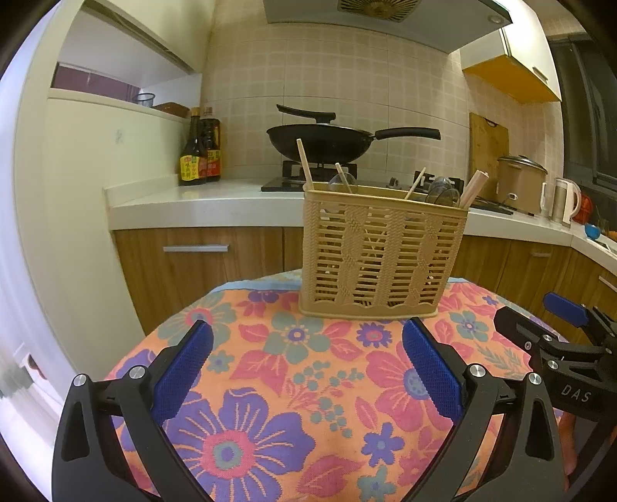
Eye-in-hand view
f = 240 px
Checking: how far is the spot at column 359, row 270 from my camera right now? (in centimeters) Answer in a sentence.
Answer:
The spot at column 359, row 270 has a depth from the camera of 24.7 centimetres.
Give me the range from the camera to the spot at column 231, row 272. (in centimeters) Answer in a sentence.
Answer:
Relative to the camera, the spot at column 231, row 272 sits at a depth of 45.0 centimetres.
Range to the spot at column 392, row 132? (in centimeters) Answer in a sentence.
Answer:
Looking through the camera, the spot at column 392, row 132 is about 51.5 centimetres away.
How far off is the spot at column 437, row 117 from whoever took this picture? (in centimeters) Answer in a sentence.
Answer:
In camera coordinates, the spot at column 437, row 117 has a depth of 84.9 centimetres.
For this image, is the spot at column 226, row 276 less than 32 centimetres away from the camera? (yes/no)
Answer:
no
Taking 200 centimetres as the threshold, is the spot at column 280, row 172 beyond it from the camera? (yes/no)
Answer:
no
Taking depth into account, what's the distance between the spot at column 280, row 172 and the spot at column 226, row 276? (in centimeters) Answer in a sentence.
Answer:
Taking depth into account, the spot at column 280, row 172 and the spot at column 226, row 276 are 61.7 centimetres apart.
